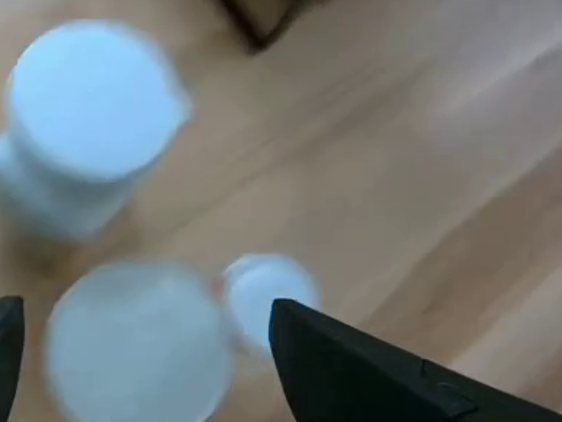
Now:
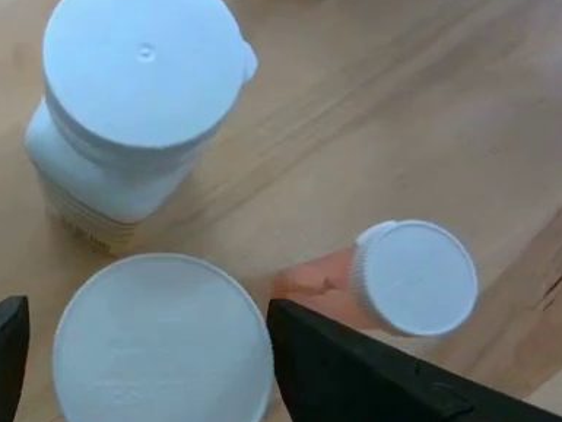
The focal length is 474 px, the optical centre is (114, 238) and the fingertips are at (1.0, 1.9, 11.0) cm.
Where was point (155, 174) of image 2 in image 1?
[101, 197]
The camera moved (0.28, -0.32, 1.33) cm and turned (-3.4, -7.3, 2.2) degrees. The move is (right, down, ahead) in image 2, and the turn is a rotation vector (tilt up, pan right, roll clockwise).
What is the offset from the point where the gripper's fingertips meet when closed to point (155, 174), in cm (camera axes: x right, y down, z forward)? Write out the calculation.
Match in image 1: (101, 197)
Lens distortion: small
Corrected for the turn = (101, 197) rotated by (3.4, 7.3, -2.2) degrees = (160, 168)
Shift in y = 168 - 174 = -6 px, too small to triangulate
Depth ≈ 10.1 cm
Right of the camera = (x - centre x) * depth / focal length = (155 - 114) * 10.1 / 474 = 0.9 cm
Down from the camera = (y - centre y) * depth / focal length = (174 - 238) * 10.1 / 474 = -1.4 cm
From the fingertips = (right, down, depth) - fingertips = (0.9, -1.4, 10.1) - (1.0, 1.9, 11.0) = (-0.1, -3.3, -0.9) cm
Between the fingers? no
